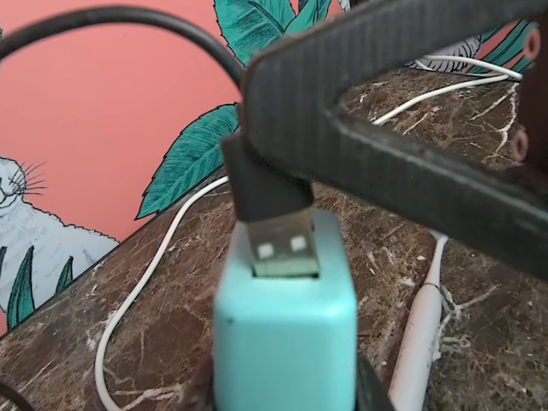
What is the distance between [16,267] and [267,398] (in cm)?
53.5

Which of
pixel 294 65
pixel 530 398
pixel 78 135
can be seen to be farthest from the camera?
pixel 78 135

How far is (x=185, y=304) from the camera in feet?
1.51

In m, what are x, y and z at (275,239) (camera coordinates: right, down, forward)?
(0.000, 0.005, 0.077)

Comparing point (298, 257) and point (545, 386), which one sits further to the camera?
point (545, 386)

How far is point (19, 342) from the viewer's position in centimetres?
48.0

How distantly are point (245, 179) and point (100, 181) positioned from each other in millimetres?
529

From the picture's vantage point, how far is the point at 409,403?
31.2 cm

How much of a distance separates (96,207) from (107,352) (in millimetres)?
194

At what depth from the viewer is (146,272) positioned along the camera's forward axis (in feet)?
1.64

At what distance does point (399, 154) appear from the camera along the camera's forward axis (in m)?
0.07

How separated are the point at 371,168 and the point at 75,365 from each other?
1.485 feet

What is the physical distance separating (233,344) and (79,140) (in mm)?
513

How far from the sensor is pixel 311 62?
62 mm

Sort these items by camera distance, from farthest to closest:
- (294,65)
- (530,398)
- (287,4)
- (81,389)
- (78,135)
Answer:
(287,4), (78,135), (81,389), (530,398), (294,65)

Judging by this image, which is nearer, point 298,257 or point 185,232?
point 298,257

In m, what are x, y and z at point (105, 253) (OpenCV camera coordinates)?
(-0.227, 0.056, 0.589)

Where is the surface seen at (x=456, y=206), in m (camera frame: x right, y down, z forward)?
(0.028, 0.000, 0.064)

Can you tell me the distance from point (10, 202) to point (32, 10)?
20.3 centimetres

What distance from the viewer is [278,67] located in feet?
0.21

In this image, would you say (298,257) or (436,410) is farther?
(436,410)

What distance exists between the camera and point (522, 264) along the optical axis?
0.06 m

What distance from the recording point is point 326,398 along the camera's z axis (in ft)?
0.25
